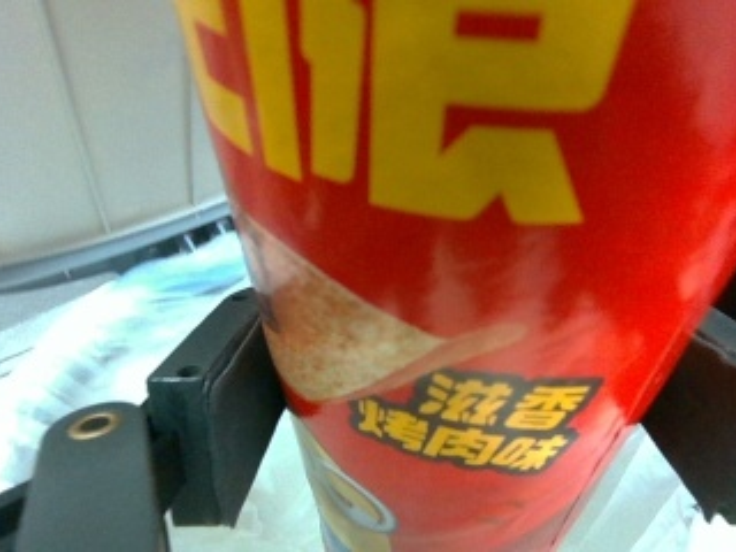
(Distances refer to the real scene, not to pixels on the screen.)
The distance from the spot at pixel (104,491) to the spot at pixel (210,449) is 16 mm.
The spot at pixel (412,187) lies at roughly 41 mm from the camera.
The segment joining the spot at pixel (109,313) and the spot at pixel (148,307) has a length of 13 mm.
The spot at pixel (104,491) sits 54 mm from the camera.
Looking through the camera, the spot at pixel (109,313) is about 191 mm away.
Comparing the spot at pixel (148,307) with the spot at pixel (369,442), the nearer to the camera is the spot at pixel (369,442).
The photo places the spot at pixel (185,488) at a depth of 71 mm.
